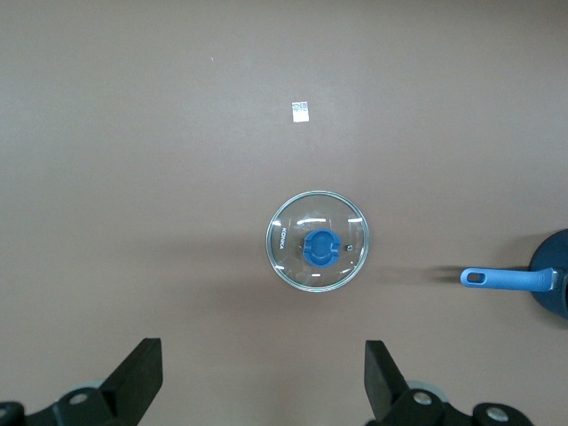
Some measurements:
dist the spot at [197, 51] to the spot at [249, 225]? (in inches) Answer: They're about 11.2 inches apart.
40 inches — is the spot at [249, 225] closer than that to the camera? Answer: Yep
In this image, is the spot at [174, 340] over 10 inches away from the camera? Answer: Yep
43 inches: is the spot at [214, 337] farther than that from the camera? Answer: Nope
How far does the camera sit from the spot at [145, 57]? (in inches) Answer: It's roughly 20.8 inches from the lens.
